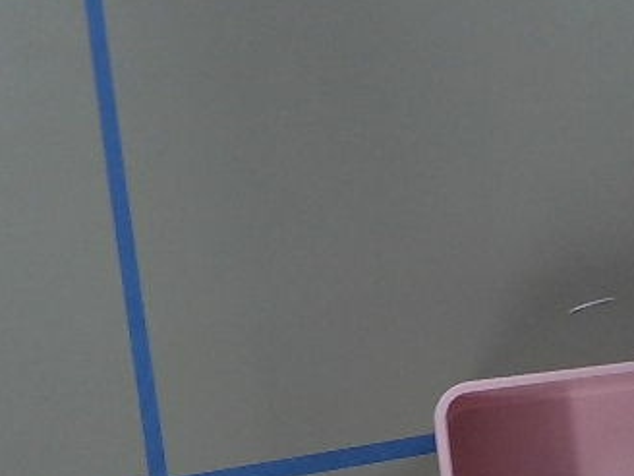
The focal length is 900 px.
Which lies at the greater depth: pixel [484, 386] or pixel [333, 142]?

Pixel [333, 142].

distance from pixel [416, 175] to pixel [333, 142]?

4.9 cm.

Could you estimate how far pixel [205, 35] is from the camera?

51.3 cm.

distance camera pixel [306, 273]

48.3 cm.

